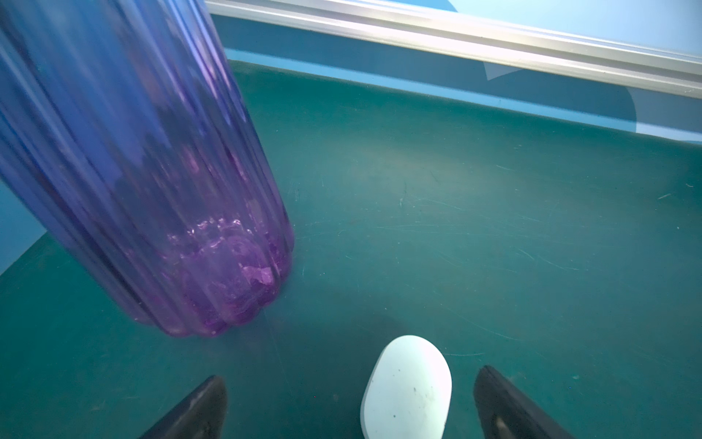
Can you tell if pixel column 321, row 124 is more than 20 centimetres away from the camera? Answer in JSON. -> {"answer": true}
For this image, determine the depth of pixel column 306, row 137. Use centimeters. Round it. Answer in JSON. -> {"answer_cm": 27}
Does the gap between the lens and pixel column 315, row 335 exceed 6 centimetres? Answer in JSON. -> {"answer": true}
